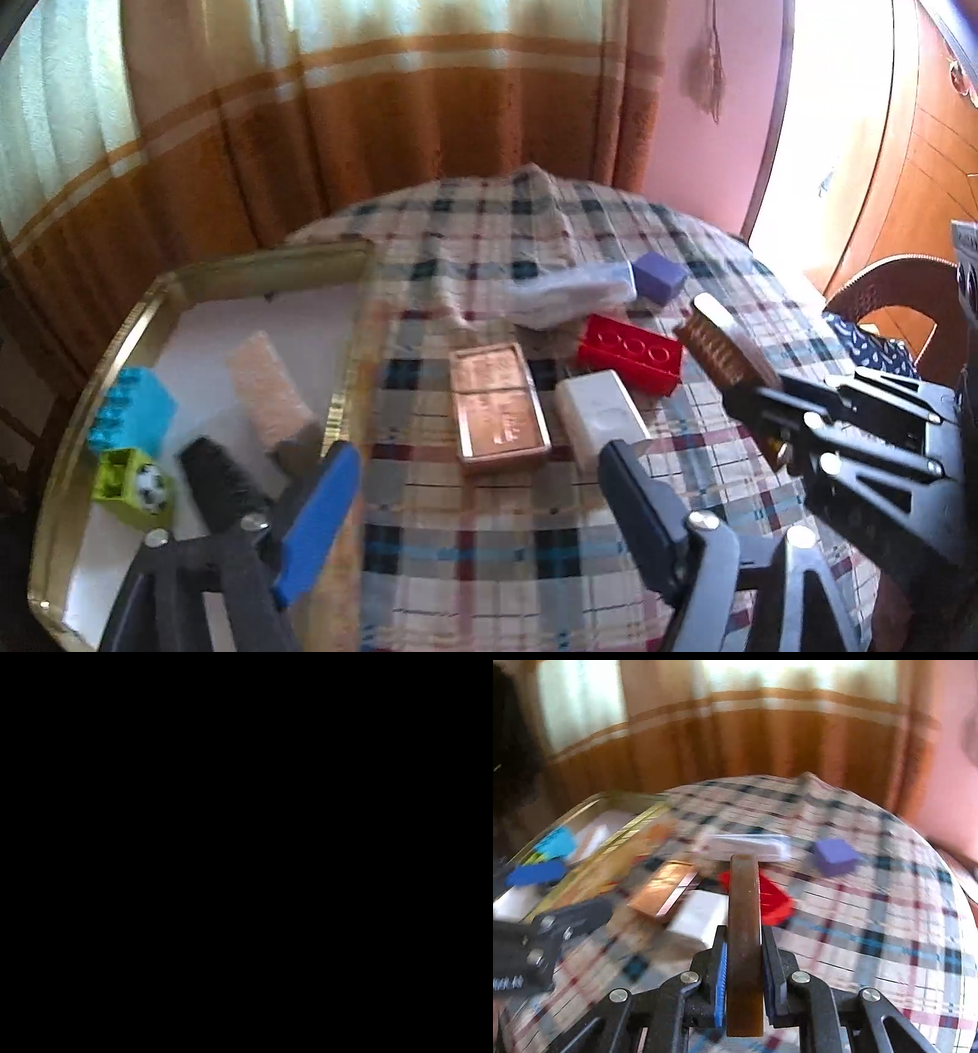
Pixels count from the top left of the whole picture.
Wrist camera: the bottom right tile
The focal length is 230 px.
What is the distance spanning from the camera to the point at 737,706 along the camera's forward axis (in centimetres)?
58.5

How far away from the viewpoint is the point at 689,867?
0.771 feet

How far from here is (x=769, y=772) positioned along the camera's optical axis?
2.190 ft

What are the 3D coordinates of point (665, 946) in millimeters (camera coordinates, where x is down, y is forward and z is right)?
(77, 182, -60)

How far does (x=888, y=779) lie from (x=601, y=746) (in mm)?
1138

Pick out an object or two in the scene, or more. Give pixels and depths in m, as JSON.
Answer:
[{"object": "brown wooden brush", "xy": [744, 933], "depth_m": 0.105}]

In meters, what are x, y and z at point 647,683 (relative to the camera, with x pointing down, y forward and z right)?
(-0.574, 0.564, -0.289)

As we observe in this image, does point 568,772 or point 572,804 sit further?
point 572,804

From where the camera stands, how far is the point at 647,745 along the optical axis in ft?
2.26

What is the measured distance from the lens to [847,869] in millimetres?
219

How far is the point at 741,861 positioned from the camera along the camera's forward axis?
0.13 meters

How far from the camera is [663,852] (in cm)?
29.2

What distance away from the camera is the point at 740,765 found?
704 millimetres

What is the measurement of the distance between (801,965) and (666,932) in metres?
0.12

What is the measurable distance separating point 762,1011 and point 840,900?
0.14 metres

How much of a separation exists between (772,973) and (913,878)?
21.0 cm

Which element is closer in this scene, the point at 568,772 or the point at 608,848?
the point at 608,848

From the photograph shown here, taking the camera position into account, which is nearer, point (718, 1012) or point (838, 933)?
point (718, 1012)
